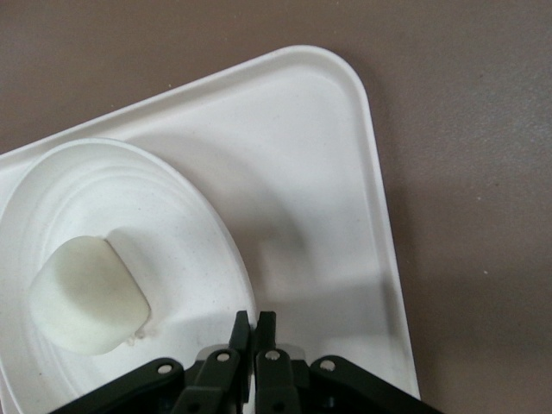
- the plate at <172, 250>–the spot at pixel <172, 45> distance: 11.6cm
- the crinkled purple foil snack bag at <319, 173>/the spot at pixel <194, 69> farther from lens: crinkled purple foil snack bag not visible
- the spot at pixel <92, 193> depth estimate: 18.6cm
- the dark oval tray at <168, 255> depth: not in view
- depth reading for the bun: 16.9cm
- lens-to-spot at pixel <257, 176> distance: 17.1cm
